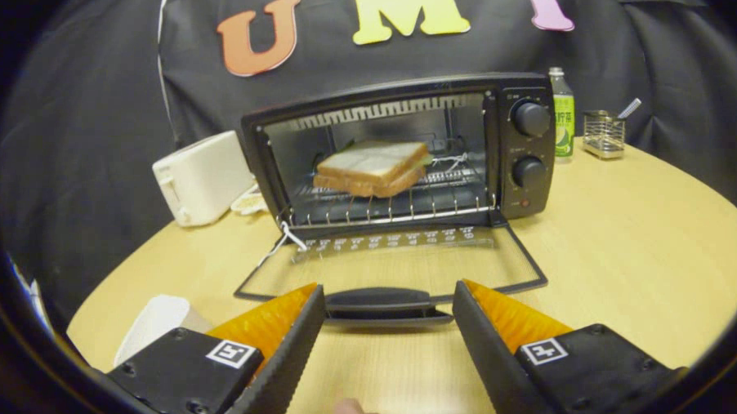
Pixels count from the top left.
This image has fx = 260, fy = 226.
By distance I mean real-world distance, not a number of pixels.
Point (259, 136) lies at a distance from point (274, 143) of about 0.021 meters.
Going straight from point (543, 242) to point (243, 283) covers 0.342 meters.
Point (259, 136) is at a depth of 0.249 meters.
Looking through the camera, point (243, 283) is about 0.276 meters away.
